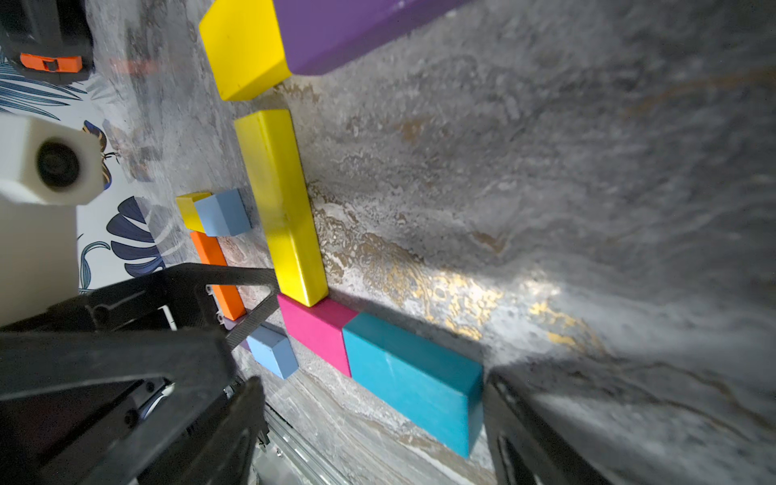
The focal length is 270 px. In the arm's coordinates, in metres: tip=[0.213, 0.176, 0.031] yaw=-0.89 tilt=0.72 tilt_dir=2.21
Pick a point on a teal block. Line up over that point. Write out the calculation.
Teal block: pixel (416, 374)
Spot straight below the gripper: (401, 366)
Gap right in the image ≈ 0.007 m
Gap up in the image ≈ 0.001 m
Image right, in the arm's axes = (cos(yaw), sin(yaw)) = (cos(-0.89), sin(-0.89)) = (0.629, -0.777)
Image up, in the arm's axes = (-sin(yaw), cos(yaw)) = (0.777, 0.629)
Move = gap right × image right + gap up × image up = 0.007 × (0.629, -0.777) + 0.001 × (0.777, 0.629) = (0.005, -0.005) m
Goal = tip + move = (0.213, 0.176) + (0.005, -0.005) = (0.218, 0.171) m
Length of the move = √(0.005² + (-0.005)²) = 0.007 m
Lined up to begin with (within 0.02 m)? 0.007 < 0.02, so yes
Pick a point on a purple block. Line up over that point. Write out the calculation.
Purple block: pixel (330, 31)
Spot straight below the gripper: (401, 366)
Gap right in the image ≈ -0.026 m
Gap up in the image ≈ 0.102 m
Image right, in the arm's axes = (cos(yaw), sin(yaw)) = (cos(-0.89), sin(-0.89)) = (0.629, -0.777)
Image up, in the arm's axes = (-sin(yaw), cos(yaw)) = (0.777, 0.629)
Move = gap right × image right + gap up × image up = -0.026 × (0.629, -0.777) + 0.102 × (0.777, 0.629) = (0.063, 0.084) m
Goal = tip + move = (0.213, 0.176) + (0.063, 0.084) = (0.276, 0.260) m
Length of the move = √(0.063² + 0.084²) = 0.105 m
Lined up to begin with (within 0.02 m)? 0.105 ≥ 0.02, so no
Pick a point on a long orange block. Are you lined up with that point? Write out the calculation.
Long orange block: pixel (211, 255)
Spot straight below the gripper: (401, 366)
Gap right in the image ≈ -0.227 m
Gap up in the image ≈ -0.039 m (as if seen from straight overhead; perspective puts the point's pixel above the landing spot)
Image right, in the arm's axes = (cos(yaw), sin(yaw)) = (cos(-0.89), sin(-0.89)) = (0.629, -0.777)
Image up, in the arm's axes = (-sin(yaw), cos(yaw)) = (0.777, 0.629)
Move = gap right × image right + gap up × image up = -0.227 × (0.629, -0.777) + (-0.039) × (0.777, 0.629) = (-0.173, 0.152) m
Goal = tip + move = (0.213, 0.176) + (-0.173, 0.152) = (0.040, 0.328) m
Length of the move = √((-0.173)² + 0.152²) = 0.230 m
Lined up (within 0.02 m)? 0.230 ≥ 0.02, so no
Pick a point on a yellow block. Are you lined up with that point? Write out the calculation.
Yellow block: pixel (265, 128)
Spot straight below the gripper: (401, 366)
Gap right in the image ≈ -0.075 m
Gap up in the image ≈ 0.076 m
Image right, in the arm's axes = (cos(yaw), sin(yaw)) = (cos(-0.89), sin(-0.89)) = (0.629, -0.777)
Image up, in the arm's axes = (-sin(yaw), cos(yaw)) = (0.777, 0.629)
Move = gap right × image right + gap up × image up = -0.075 × (0.629, -0.777) + 0.076 × (0.777, 0.629) = (0.012, 0.106) m
Goal = tip + move = (0.213, 0.176) + (0.012, 0.106) = (0.225, 0.282) m
Length of the move = √(0.012² + 0.106²) = 0.107 m
Lined up (within 0.02 m)? 0.107 ≥ 0.02, so no
